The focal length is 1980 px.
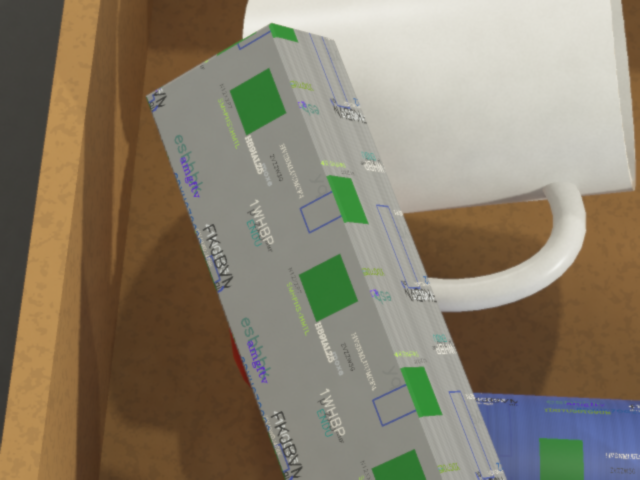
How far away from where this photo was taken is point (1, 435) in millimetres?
660

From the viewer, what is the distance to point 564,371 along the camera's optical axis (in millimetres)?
670

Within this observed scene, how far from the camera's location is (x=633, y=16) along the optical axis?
74.5cm

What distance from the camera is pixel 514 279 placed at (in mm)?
599

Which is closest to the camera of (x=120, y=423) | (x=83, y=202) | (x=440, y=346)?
(x=440, y=346)

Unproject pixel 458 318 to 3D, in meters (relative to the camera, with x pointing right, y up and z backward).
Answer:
(0.047, -0.027, -0.680)

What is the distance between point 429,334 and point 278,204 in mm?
54

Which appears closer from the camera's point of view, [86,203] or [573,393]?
[86,203]

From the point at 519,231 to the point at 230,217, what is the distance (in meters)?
0.178

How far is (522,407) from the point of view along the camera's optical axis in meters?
0.585

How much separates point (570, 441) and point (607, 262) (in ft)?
0.434

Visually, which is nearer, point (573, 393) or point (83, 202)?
point (83, 202)

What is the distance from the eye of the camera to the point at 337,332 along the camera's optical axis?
528 millimetres

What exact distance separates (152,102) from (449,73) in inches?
3.65

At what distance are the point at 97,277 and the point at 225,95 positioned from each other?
0.332 ft

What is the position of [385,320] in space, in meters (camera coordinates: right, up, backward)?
(0.017, -0.021, -0.522)

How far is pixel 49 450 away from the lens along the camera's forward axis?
541 mm

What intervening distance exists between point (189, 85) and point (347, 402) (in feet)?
0.332

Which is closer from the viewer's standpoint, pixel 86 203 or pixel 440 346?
pixel 440 346

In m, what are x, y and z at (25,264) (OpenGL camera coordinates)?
(-0.103, -0.009, -0.693)

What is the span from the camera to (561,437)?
573 millimetres

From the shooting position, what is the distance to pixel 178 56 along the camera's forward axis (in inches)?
28.92

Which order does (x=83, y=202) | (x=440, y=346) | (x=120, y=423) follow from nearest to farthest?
1. (x=440, y=346)
2. (x=83, y=202)
3. (x=120, y=423)
